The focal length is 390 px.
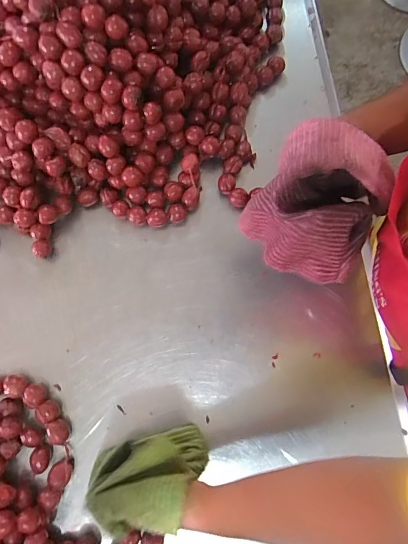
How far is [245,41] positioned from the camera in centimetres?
75.9

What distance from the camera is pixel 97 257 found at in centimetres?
71.8

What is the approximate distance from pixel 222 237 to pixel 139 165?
0.652 feet

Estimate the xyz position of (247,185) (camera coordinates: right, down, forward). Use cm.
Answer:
(8.3, -16.3, 73.1)

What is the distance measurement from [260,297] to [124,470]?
1.183 ft

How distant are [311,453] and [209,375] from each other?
230 millimetres

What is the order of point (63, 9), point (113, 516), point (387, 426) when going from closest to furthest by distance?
point (113, 516), point (63, 9), point (387, 426)

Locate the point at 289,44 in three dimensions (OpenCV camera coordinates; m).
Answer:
(0.177, -0.472, 0.800)

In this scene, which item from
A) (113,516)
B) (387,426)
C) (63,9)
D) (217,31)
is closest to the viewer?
(113,516)

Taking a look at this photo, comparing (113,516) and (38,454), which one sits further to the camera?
(38,454)

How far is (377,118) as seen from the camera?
0.488 m

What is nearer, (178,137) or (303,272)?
(303,272)

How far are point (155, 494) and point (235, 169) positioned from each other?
54.5cm

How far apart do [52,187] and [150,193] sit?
193 mm

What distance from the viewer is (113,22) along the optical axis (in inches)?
24.09

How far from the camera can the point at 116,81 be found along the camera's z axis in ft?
2.033

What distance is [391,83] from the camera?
1.727m

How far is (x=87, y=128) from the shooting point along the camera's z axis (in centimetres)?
68.6

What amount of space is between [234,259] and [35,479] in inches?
20.00

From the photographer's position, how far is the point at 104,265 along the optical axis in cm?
71.5

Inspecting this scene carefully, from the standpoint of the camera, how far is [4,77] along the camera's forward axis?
65.0cm

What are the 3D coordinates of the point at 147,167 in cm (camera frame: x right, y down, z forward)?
(-10.3, -19.0, 70.3)
